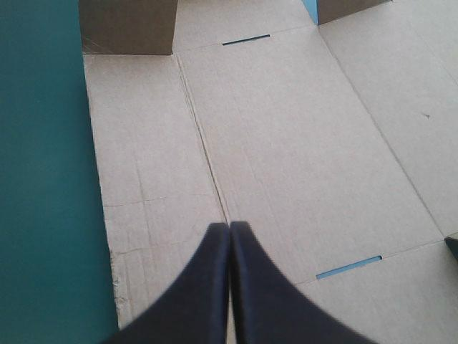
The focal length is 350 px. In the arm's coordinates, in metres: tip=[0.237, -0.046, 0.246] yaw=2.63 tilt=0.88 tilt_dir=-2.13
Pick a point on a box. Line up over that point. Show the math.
Box: at (287, 143)
Where the gripper would land: (219, 308)
Offset right in the picture ≈ 0.065 m
Offset up in the picture ≈ 0.139 m
Picture right, in the arm's axes = (cos(yaw), sin(yaw)) = (cos(2.63), sin(2.63)) = (-0.872, 0.490)
Picture up, in the arm's axes = (-sin(yaw), cos(yaw)) = (-0.490, -0.872)
Move = offset right × picture right + offset up × picture up = 0.065 × (-0.872, 0.490) + 0.139 × (-0.490, -0.872) = (-0.125, -0.089) m
Goal = tip + move = (0.237, -0.046) + (-0.125, -0.089) = (0.112, -0.135) m
Length of the move = √((-0.125)² + (-0.089)²) = 0.153 m
Lined up to begin with (within 0.02 m)? 0.153 ≥ 0.02, so no
